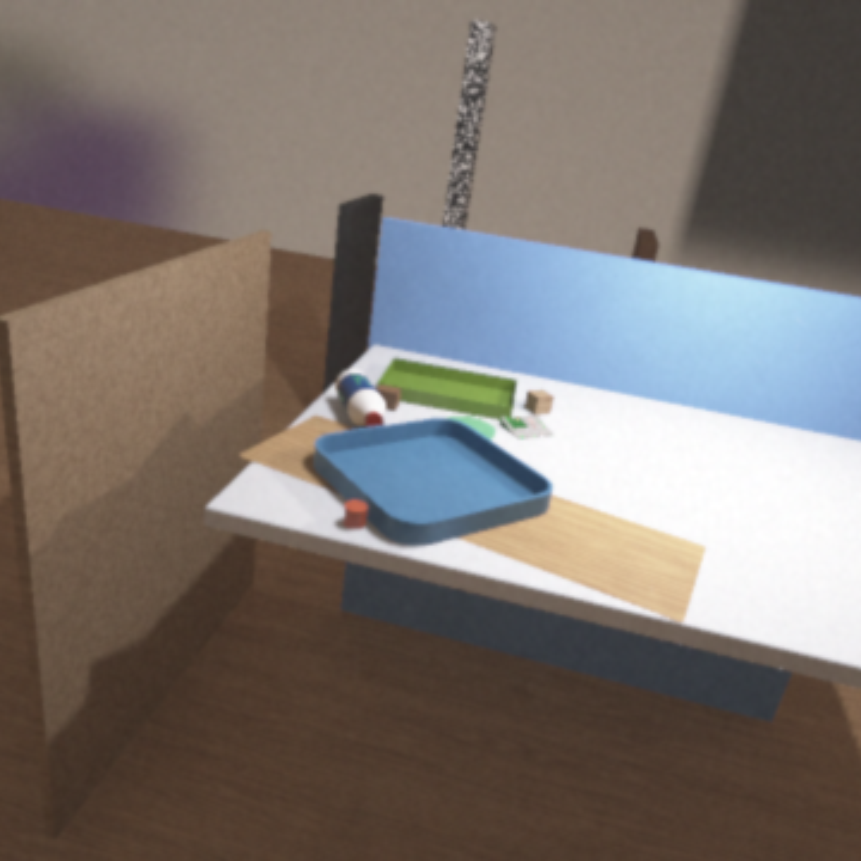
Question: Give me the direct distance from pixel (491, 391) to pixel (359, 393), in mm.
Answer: 346

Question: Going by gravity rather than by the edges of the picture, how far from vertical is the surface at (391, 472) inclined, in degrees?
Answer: 90

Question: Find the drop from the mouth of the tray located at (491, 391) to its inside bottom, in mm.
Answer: 27

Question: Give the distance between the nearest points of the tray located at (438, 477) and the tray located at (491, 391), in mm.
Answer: 113

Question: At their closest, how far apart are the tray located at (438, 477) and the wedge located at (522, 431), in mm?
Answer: 100

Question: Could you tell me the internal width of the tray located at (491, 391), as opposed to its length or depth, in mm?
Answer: 154

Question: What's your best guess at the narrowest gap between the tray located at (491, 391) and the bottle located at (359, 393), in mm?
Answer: 27

